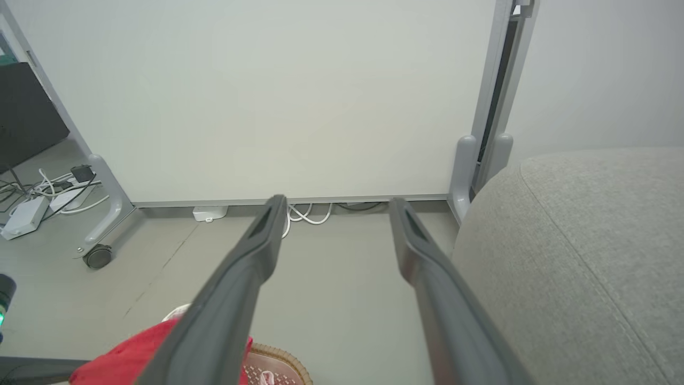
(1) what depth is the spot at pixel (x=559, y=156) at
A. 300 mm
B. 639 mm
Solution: A. 300 mm
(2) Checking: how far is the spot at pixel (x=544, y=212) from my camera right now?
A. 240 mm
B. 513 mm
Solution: A. 240 mm
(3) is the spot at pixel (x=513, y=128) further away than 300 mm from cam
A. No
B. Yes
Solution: B. Yes
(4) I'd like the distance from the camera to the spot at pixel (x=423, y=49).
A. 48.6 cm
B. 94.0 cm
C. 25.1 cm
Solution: A. 48.6 cm
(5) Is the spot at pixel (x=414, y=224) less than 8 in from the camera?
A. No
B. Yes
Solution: B. Yes
